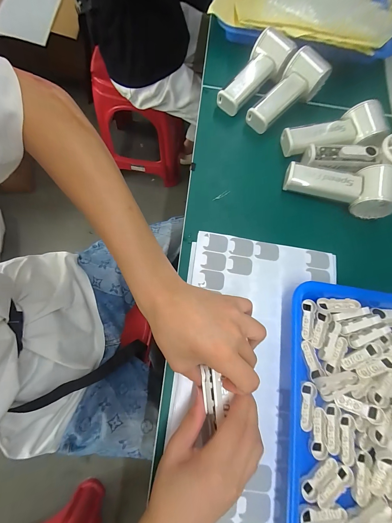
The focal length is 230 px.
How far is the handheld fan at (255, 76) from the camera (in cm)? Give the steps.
Edge pixels: (284, 35), (225, 113)
True size ≈ 16.4 cm
Size in the image = √((284 - 225)² + (113 - 35)²) = 98 px
Distance = focal length × true size / size in the image = 230 × 16.4 / 98 = 38.5 cm
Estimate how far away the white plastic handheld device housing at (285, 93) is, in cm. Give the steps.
Edge pixels: (320, 56), (256, 132)
True size ≈ 16.6 cm
Size in the image = √((320 - 256)² + (132 - 56)²) = 99 px
Distance = focal length × true size / size in the image = 230 × 16.6 / 99 = 38.6 cm
